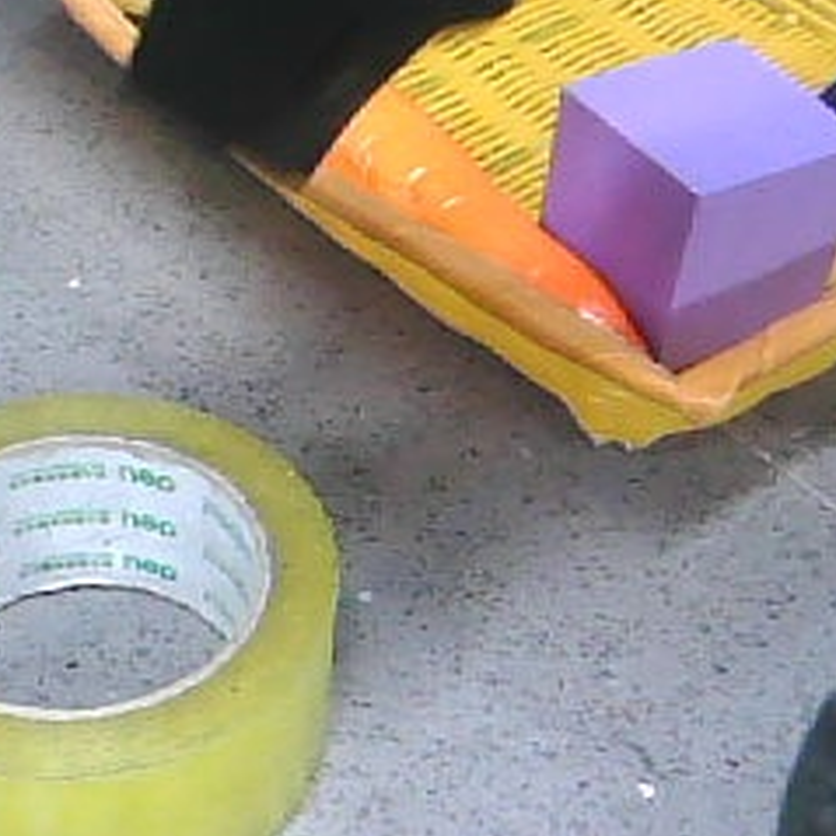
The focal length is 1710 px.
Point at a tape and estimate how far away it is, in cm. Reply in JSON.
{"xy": [19, 806], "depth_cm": 33.1}
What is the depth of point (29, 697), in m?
0.400
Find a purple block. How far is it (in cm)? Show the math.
Pixel: (704, 183)
Edges: (599, 270), (809, 90)
Span in pixels = √((809 − 599)² + (270 − 90)²) = 277 px
Real span ≈ 7.4 cm
Depth = focal length × real span ÷ span in pixels = 1710 × 7.4 ÷ 277 = 45.7 cm
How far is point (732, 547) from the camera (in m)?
0.442
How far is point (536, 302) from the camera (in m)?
0.401
